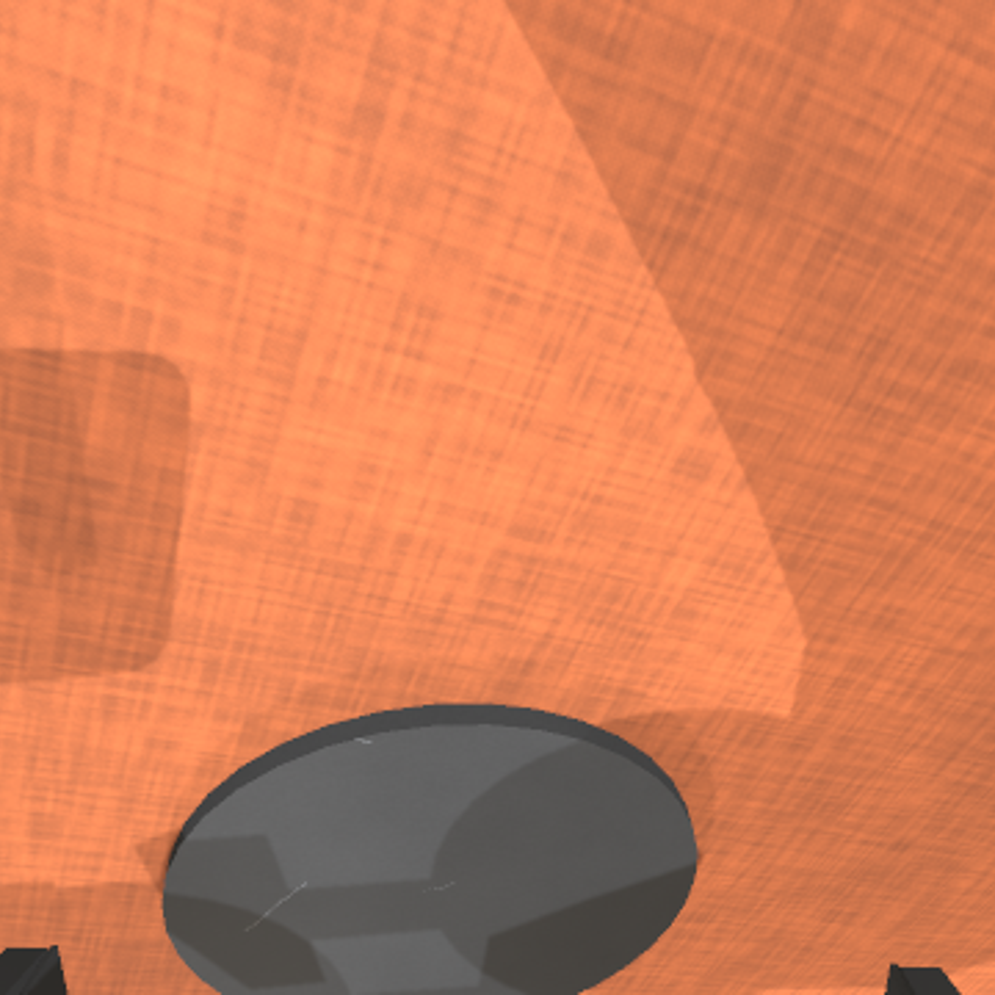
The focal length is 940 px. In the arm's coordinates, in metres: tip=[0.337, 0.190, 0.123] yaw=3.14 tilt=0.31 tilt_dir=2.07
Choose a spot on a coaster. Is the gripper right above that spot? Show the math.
Coaster: at (432, 858)
Spot straight below the gripper: (461, 818)
Offset right in the picture ≈ -0.005 m
Offset up in the picture ≈ -0.009 m
Picture right, in the arm's axes = (cos(yaw), sin(yaw)) = (cos(3.14), sin(3.14)) = (-1.000, 0.002)
Picture up, in the arm's axes = (-sin(yaw), cos(yaw)) = (-0.002, -1.000)
Move = offset right · picture right + offset up · picture up = -0.005 · (-1.000, 0.002) + (-0.009) · (-0.002, -1.000) = (0.005, 0.009) m
Target = tip + move = (0.337, 0.190) + (0.005, 0.009) = (0.342, 0.199) m
Length of the move = √(0.005² + 0.009²) = 0.010 m
Lined up (within 0.02 m)? 0.010 < 0.02, so yes
